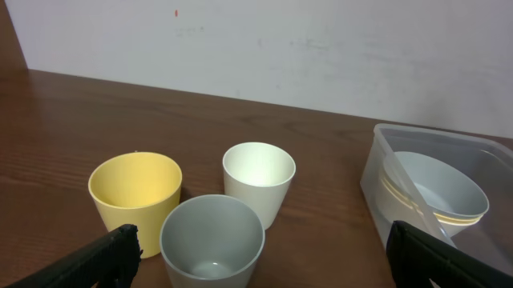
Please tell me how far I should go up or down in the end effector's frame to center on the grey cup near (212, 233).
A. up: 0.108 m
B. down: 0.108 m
B.
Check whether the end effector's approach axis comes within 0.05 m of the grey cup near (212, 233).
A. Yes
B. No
B.
